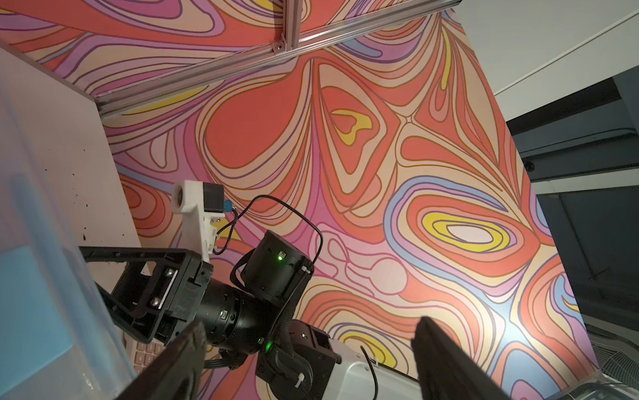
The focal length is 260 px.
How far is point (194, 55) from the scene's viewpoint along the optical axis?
21.80 inches

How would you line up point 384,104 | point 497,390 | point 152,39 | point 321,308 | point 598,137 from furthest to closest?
point 598,137 → point 384,104 → point 321,308 → point 152,39 → point 497,390

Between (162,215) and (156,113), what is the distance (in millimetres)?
228

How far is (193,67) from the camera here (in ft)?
1.919

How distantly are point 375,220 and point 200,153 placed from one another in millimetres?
451

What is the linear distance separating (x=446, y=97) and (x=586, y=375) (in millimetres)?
753

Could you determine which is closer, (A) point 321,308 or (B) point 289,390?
(B) point 289,390

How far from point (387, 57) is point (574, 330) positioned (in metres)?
0.823

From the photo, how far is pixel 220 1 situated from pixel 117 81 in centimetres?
28.4

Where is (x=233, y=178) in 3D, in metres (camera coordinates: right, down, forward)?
(-0.207, -0.050, 0.608)

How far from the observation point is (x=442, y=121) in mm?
696

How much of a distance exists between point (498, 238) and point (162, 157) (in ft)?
2.815

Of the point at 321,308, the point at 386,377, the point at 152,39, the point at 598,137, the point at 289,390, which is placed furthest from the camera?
the point at 598,137

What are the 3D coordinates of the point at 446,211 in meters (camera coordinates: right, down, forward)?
(0.322, 0.027, 0.677)

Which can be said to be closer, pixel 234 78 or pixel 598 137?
pixel 234 78

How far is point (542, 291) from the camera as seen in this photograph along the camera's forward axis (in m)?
0.703

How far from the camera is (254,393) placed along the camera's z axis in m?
0.589

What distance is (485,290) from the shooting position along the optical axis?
26.75 inches

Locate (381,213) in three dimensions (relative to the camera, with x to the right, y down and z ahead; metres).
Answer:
(0.153, 0.030, 0.652)

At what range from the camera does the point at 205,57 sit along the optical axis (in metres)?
0.574

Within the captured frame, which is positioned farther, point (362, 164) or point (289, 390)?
point (362, 164)

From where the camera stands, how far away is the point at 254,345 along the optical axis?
28.3cm

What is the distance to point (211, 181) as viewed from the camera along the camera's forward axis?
1.969ft
